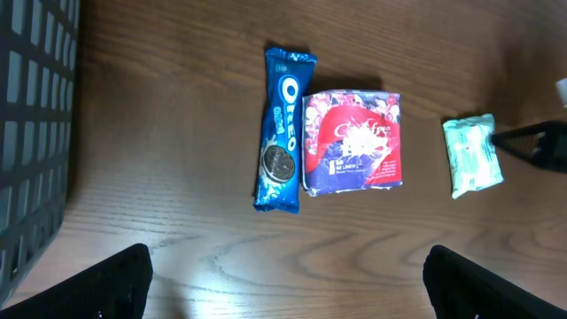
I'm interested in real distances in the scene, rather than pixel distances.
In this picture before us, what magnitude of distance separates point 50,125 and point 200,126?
0.142 m

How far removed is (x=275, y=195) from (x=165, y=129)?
0.149m

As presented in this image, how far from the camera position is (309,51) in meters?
0.373

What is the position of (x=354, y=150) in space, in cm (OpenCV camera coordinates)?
(8.1, -1.2, 34.0)

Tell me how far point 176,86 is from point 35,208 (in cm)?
17.6

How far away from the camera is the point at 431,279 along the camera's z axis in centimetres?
9.2

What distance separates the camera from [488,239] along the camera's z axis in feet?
1.718

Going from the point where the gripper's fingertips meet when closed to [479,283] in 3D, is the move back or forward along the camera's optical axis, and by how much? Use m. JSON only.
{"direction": "back", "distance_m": 0.025}

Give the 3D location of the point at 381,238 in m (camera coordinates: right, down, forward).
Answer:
(0.147, 0.121, 0.442)

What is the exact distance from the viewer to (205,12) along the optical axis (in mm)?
326

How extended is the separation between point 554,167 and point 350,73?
0.921ft

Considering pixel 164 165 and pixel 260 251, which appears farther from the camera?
pixel 260 251

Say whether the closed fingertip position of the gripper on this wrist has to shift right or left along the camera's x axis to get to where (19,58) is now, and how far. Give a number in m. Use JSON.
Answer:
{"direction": "left", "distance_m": 0.156}

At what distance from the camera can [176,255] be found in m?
0.343

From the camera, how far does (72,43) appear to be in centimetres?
27.1

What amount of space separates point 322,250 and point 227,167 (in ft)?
0.591

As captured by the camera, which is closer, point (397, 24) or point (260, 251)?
point (260, 251)

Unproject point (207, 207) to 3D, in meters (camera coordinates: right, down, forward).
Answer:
(-0.095, 0.058, 0.349)

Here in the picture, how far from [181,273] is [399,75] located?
1.314ft

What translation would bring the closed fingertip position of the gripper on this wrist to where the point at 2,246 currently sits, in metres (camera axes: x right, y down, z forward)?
(-0.163, 0.016, 0.070)

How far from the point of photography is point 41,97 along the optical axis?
0.671 feet

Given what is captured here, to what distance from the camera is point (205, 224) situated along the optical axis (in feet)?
1.150

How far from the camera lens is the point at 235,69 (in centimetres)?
34.4

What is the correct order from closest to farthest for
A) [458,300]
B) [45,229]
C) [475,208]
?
1. [458,300]
2. [45,229]
3. [475,208]

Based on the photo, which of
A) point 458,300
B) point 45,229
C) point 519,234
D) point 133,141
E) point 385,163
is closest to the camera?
point 458,300

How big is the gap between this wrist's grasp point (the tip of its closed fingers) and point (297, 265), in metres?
0.324

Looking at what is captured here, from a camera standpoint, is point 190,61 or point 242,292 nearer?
point 190,61
